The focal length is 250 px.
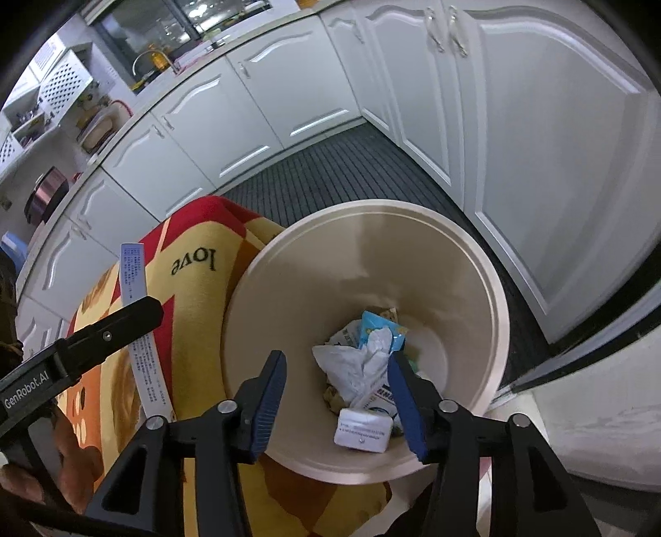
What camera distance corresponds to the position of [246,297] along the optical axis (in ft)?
0.85

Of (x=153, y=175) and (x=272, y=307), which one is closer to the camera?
(x=272, y=307)

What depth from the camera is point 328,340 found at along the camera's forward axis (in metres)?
0.41

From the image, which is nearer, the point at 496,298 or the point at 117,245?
the point at 496,298

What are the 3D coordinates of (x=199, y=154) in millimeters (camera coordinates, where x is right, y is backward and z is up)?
(-708, -1073, 737)

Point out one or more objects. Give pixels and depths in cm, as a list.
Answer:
- small white box (362,430): 20.2 cm
- bin (264,313): 28.5 cm
- blanket (193,231): 23.6 cm
- light blue wrapper (378,326): 38.0 cm

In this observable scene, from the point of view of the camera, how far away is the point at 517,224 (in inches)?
16.36

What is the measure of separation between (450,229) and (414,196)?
69.6cm

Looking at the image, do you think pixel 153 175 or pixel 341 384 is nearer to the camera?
pixel 341 384

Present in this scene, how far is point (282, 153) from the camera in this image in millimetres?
1229

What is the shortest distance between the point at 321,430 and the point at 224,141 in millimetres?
1358

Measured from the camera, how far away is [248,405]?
76 mm

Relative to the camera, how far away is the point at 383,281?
1.147ft

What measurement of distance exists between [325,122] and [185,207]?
1.16 m

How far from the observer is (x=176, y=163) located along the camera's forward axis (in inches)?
41.74

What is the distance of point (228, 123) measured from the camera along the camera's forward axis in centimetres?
98.9

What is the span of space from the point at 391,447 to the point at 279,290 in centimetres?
21.1

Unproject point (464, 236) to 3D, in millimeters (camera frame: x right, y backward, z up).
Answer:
(115, -197, 49)
